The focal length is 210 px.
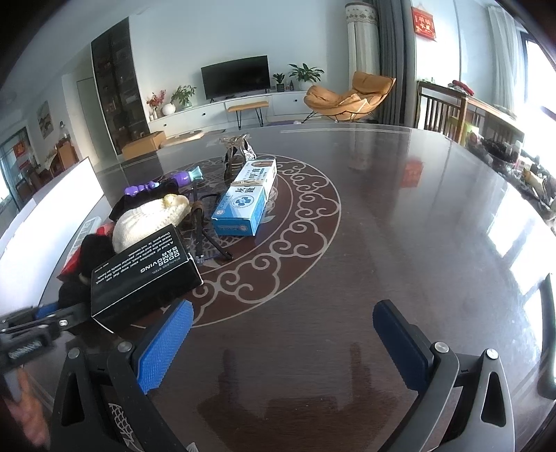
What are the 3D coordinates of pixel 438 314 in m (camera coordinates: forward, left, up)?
(0.131, -0.126, -0.062)

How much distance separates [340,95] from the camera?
1959 millimetres

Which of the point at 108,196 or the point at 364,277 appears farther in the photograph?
the point at 108,196

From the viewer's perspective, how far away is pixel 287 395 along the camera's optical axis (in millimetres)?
108

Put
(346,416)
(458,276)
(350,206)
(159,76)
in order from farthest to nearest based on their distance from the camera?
(159,76) → (350,206) → (458,276) → (346,416)

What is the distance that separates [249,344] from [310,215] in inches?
5.84

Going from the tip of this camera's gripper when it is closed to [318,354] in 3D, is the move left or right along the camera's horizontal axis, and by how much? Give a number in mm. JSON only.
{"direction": "right", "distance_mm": 23}

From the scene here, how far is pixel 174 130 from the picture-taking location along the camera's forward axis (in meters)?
2.545

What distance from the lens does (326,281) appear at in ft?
0.552

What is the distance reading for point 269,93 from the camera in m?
2.332

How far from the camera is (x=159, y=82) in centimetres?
215.0

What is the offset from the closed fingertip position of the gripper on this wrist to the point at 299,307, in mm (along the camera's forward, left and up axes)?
(25, -12, -15)

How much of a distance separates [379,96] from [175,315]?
239.1cm

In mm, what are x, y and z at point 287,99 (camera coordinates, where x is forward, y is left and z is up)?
(2376, -70, 1811)

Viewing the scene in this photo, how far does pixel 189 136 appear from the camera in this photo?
238.3 centimetres

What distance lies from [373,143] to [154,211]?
0.429m

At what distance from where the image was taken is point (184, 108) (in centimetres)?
246.4

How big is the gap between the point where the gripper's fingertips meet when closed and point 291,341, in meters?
0.035

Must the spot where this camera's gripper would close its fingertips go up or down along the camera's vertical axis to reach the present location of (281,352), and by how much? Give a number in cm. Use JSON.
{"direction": "down", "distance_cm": 4.0}

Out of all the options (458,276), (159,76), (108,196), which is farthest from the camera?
(159,76)

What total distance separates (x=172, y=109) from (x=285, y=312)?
337.9 centimetres

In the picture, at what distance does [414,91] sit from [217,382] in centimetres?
276.0

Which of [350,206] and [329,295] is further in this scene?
[350,206]

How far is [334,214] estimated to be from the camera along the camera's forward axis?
231 millimetres

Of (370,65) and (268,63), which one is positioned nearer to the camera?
(370,65)

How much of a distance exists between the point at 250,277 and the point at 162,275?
0.074 metres

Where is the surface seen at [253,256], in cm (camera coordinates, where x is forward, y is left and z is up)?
(19.5, 2.6, -1.7)
